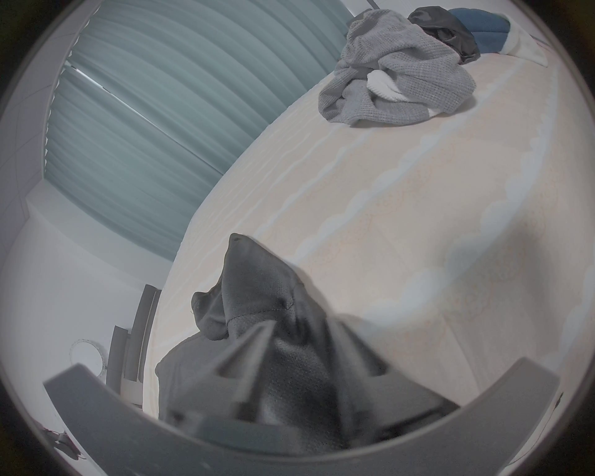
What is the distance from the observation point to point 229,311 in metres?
0.090

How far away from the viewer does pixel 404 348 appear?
0.058 m

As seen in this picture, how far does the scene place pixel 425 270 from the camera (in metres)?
0.068

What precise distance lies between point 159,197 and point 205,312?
184.7cm

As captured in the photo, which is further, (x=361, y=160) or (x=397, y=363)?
(x=361, y=160)

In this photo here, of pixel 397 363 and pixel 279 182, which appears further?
pixel 279 182

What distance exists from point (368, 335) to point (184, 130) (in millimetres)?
1590

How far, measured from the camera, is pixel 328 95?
20.7cm

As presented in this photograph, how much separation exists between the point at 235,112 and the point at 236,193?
1060mm

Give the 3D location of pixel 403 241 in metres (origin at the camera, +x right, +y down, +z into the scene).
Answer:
(0.062, 0.002, 0.083)

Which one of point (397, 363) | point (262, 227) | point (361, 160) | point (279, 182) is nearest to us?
point (397, 363)

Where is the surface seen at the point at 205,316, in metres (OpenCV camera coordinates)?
(-0.082, 0.070, 0.124)

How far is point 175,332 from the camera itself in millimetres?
273

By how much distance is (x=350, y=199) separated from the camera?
0.417 feet

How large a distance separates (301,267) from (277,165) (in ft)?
0.758

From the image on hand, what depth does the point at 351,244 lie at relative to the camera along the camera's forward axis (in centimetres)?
10.7

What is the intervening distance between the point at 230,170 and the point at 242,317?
3.129ft

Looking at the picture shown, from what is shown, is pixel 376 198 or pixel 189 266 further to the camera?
pixel 189 266

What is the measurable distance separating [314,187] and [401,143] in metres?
0.097

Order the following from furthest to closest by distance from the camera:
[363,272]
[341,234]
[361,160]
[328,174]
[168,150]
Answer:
1. [168,150]
2. [328,174]
3. [361,160]
4. [341,234]
5. [363,272]

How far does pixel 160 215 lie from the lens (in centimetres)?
146.3

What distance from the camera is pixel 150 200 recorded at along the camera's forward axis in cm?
131.1

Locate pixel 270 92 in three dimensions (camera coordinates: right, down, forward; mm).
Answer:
(-192, -1068, 914)
